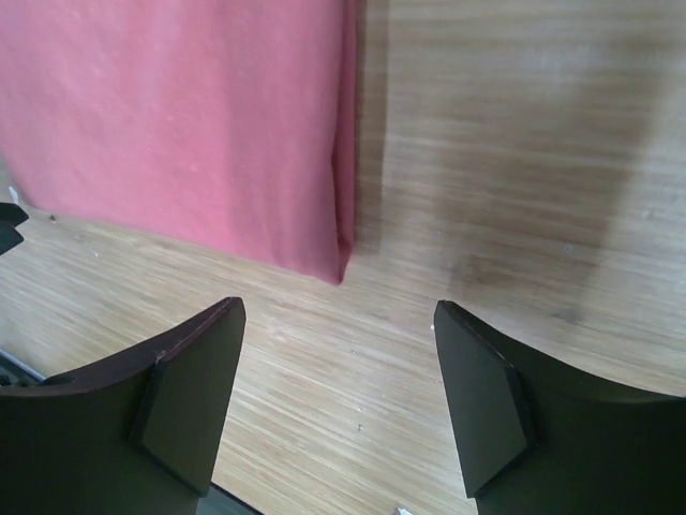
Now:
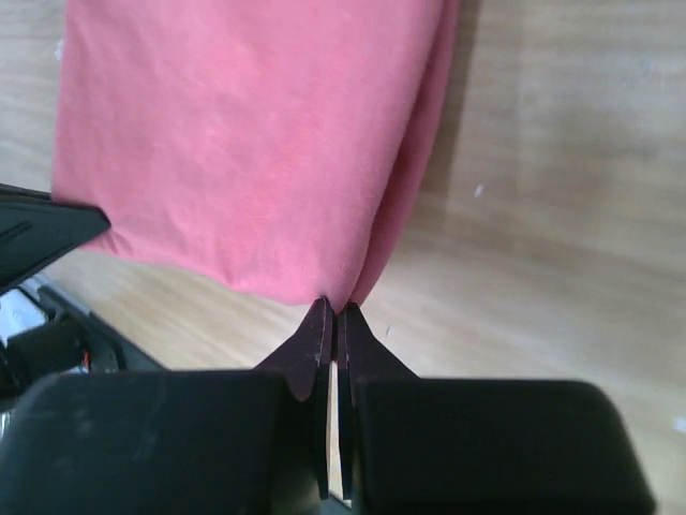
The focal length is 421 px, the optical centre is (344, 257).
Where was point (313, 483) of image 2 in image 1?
on the gripper
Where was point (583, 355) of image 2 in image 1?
hidden
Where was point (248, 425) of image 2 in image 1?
on the gripper
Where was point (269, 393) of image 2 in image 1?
on the gripper
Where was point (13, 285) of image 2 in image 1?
out of view
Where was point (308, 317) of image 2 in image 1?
on the gripper
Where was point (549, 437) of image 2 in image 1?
on the gripper
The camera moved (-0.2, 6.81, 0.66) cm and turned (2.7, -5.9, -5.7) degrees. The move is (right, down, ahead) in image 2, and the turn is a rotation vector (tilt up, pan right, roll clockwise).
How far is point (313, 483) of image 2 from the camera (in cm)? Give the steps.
Same point in image 1: it moves with the camera, so can't triangulate
Depth by eye ≈ 6.8 cm
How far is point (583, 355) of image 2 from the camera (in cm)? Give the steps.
Same point in image 1: hidden, so can't triangulate
Depth by eye ≈ 15.2 cm
